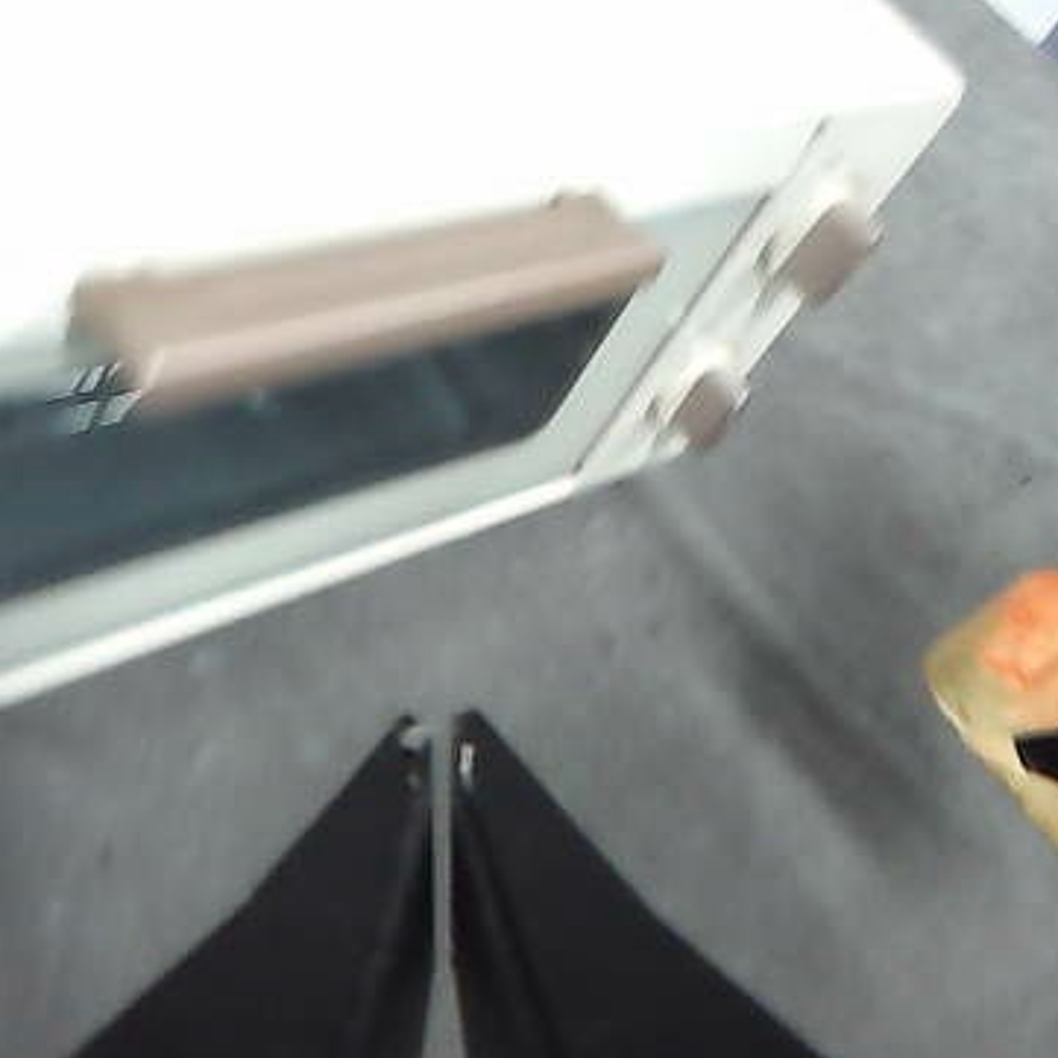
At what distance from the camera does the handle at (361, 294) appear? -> 26.7 cm.
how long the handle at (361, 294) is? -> 13.5 cm.
